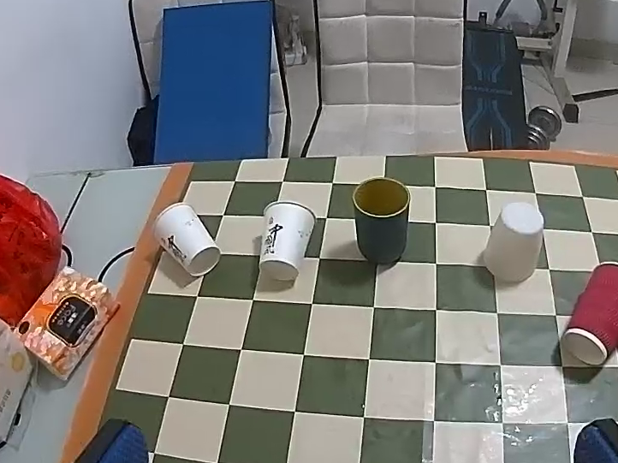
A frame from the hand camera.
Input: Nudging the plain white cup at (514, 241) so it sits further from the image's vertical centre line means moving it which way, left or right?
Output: Right.
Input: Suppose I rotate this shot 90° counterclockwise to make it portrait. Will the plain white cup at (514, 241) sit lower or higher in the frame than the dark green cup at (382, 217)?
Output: Higher.
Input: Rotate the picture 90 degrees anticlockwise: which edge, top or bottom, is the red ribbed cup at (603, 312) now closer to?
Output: Top.
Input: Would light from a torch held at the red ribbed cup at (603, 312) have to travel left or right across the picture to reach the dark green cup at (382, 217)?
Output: Left.
